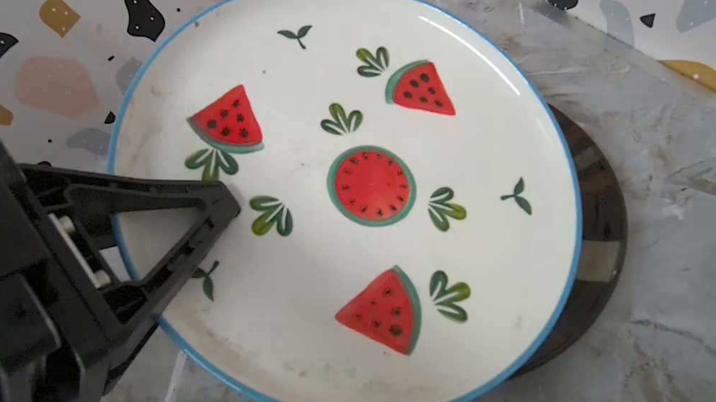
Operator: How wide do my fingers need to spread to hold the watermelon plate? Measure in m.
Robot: 0.041 metres.
